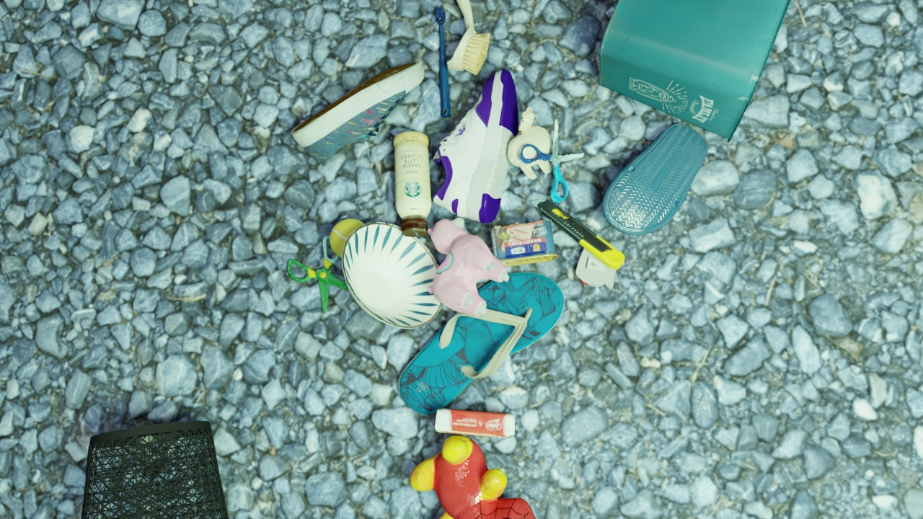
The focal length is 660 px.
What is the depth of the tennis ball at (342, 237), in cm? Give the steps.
Edges: (358, 219), (335, 254)
Physical size parallel to the image plane ~ 6.5 cm
Apparent size = sqrt((358 - 335)**2 + (254 - 219)**2) = 42 px
Depth = focal length * physical size / apparent size = 660 * 6.5 / 42 = 102.1 cm
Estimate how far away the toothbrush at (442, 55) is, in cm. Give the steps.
Edges: (439, 6), (446, 117)
Physical size parallel to the image plane ~ 18.4 cm
Apparent size = sqrt((446 - 439)**2 + (117 - 6)**2) = 111 px
Depth = focal length * physical size / apparent size = 660 * 18.4 / 111 = 109.4 cm
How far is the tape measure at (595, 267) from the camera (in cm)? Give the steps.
Edges: (577, 261), (613, 286)
Physical size parallel to the image plane ~ 6.7 cm
Apparent size = sqrt((613 - 577)**2 + (286 - 261)**2) = 44 px
Depth = focal length * physical size / apparent size = 660 * 6.7 / 44 = 100.5 cm
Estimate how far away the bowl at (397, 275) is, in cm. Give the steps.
Edges: (391, 223), (391, 325)
Physical size parallel to the image plane ~ 15.4 cm
Apparent size = 325 - 223 = 102 px
Depth = focal length * physical size / apparent size = 660 * 15.4 / 102 = 99.6 cm
